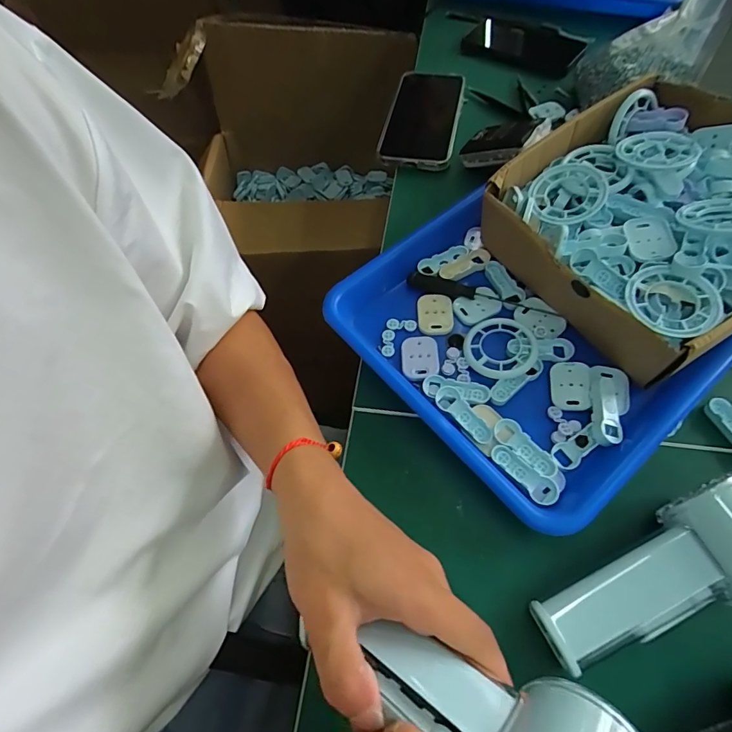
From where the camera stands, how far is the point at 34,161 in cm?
17.8

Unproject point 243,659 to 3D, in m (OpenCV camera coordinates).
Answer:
(-0.086, 0.208, 0.316)

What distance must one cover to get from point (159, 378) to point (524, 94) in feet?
1.724

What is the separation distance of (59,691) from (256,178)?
877 millimetres

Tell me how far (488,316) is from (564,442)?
0.392ft

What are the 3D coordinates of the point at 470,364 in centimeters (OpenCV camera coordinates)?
(8.4, -0.1, 34.9)

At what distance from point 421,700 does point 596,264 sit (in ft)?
0.930

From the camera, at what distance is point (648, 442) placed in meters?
0.291

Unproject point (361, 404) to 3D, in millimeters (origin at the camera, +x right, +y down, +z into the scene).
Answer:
(-3, 30, 348)

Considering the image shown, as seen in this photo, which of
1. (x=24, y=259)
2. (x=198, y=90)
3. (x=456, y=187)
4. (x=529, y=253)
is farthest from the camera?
(x=198, y=90)

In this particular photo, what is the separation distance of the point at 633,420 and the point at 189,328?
0.312 metres

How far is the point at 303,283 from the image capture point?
25.32 inches

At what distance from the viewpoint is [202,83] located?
2.541 feet

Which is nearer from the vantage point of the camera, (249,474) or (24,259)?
(24,259)

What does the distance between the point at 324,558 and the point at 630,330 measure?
0.797 feet

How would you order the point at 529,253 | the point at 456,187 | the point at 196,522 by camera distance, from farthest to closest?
the point at 456,187 > the point at 529,253 > the point at 196,522

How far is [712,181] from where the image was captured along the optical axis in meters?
0.328

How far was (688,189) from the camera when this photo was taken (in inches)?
13.07

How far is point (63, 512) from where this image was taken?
222 mm

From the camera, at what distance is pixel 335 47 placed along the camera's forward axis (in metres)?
0.719

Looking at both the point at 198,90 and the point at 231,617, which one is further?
the point at 198,90

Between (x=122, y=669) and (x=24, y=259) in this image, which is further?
(x=122, y=669)

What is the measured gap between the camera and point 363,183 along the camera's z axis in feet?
2.987
